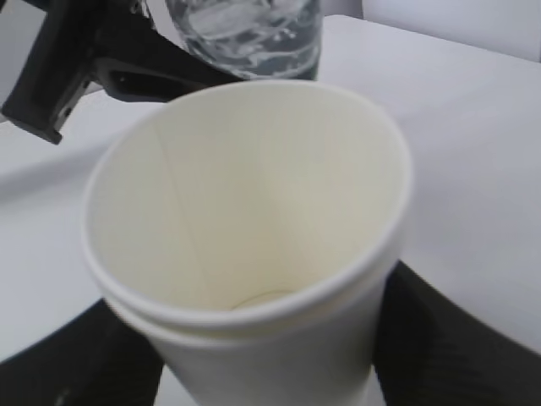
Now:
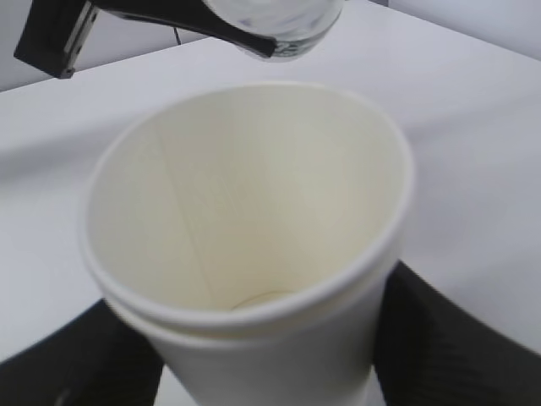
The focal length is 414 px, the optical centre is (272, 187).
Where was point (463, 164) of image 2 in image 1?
[432, 148]
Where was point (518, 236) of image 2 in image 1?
[480, 202]
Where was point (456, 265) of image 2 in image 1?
[426, 231]
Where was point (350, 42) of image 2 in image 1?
[328, 54]
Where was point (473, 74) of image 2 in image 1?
[440, 71]
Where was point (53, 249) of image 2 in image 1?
[59, 252]
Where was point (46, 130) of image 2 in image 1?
[47, 152]
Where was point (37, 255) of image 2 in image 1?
[45, 258]
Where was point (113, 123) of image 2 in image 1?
[110, 141]
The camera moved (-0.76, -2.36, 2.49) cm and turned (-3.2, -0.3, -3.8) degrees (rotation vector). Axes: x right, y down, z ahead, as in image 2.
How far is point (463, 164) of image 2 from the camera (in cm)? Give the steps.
In image 1: (432, 148)
Lens distortion: small
With the camera's turn undone = (432, 148) rotated by (3.2, 0.3, 3.8) degrees = (439, 135)
Shift in y = 135 - 164 = -29 px
Pixels from centre = 135 - 187 = -52 px
Depth = (focal length · move down - pixels from centre · move ahead) / shift = (414 · (-2.36) - (-52) · 2.49) / (-29) = (-977.04 - (-129.48)) / (-29) = -847.56 / (-29) = 29.2 cm
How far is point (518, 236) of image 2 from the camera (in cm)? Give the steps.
In image 1: (480, 202)
Lens distortion: small
With the camera's turn undone = (480, 202) rotated by (3.2, 0.3, 3.8) degrees = (482, 193)
Shift in y = 193 - 236 = -43 px
Pixels from centre = 193 - 187 = 6 px
Depth = (focal length · move down - pixels from centre · move ahead) / shift = (414 · (-2.36) - 6 · 2.49) / (-43) = (-977.04 - 14.94) / (-43) = -991.98 / (-43) = 23.1 cm
